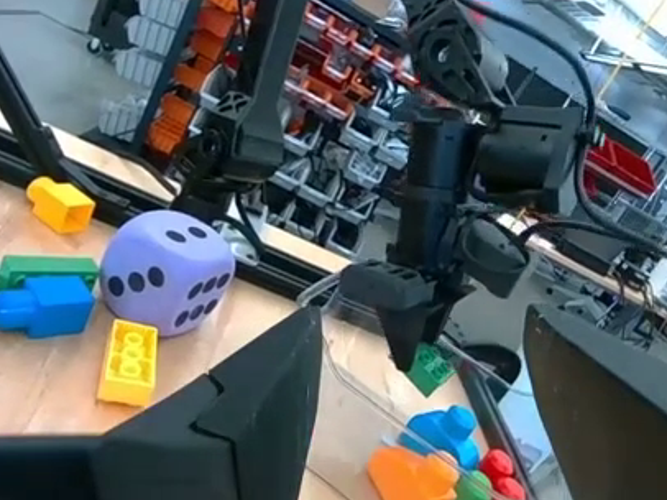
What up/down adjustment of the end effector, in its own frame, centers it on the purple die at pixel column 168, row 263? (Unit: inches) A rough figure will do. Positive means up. -4
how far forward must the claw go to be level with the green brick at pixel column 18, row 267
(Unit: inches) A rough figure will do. 10
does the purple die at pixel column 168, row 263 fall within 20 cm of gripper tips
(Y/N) N
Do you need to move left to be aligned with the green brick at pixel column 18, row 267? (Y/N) Y
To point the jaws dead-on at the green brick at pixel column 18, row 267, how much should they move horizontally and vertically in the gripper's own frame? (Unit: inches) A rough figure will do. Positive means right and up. [-10, -4]
